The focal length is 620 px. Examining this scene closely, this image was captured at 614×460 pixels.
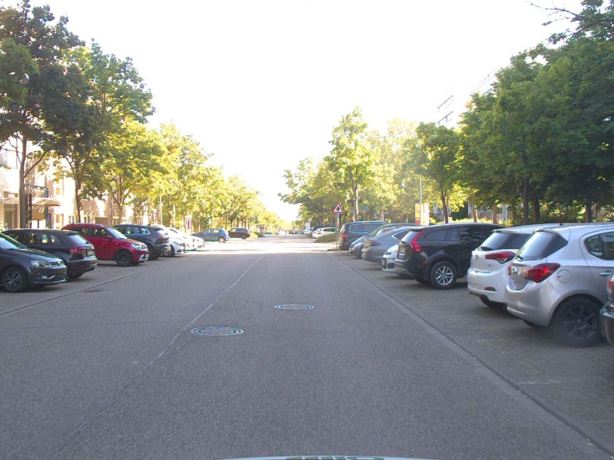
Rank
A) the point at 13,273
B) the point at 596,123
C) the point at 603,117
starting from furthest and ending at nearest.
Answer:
the point at 596,123 > the point at 603,117 > the point at 13,273

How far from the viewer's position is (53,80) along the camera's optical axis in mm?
26652

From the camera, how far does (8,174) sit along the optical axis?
38.6 meters

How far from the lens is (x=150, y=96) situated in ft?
113

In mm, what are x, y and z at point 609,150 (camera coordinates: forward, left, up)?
(27157, -13207, 3310)

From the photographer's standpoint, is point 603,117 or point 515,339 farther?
point 603,117

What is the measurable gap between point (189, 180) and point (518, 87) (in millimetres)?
43526

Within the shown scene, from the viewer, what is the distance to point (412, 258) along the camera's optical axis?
15.0m

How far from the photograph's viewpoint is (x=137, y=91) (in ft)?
117

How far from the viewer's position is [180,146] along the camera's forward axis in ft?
176

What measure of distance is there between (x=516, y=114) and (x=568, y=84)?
10.4 ft

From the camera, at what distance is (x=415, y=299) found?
13.2 m

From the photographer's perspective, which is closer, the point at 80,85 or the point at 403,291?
the point at 403,291

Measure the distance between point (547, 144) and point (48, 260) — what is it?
18115 mm

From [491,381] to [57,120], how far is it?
95.2 feet

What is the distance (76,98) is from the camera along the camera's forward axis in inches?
1094

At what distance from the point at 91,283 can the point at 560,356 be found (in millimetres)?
13466

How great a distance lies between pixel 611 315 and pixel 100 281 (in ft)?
49.2

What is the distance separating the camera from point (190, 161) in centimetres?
5933

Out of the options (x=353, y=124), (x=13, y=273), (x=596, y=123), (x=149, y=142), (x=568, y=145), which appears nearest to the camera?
(x=13, y=273)

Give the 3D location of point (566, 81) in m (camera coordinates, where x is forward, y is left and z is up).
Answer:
(23.61, -9.85, 5.38)

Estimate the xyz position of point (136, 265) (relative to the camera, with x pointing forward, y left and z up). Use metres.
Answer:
(25.92, 7.14, -1.40)

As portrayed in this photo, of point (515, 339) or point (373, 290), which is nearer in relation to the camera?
point (515, 339)
